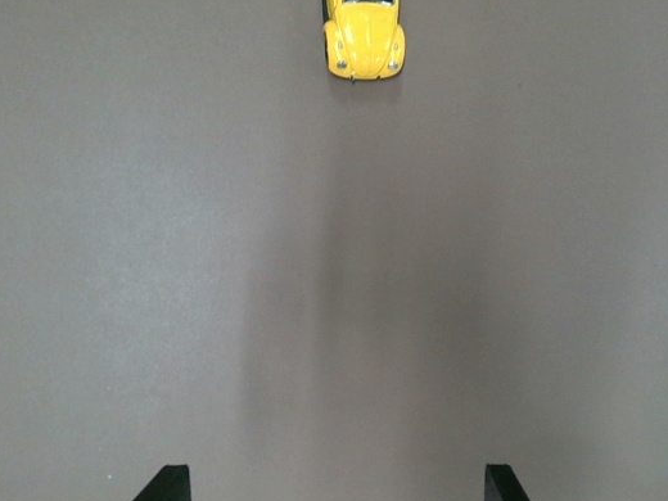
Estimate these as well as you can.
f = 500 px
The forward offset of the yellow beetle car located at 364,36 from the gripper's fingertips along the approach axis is 5.4 in.
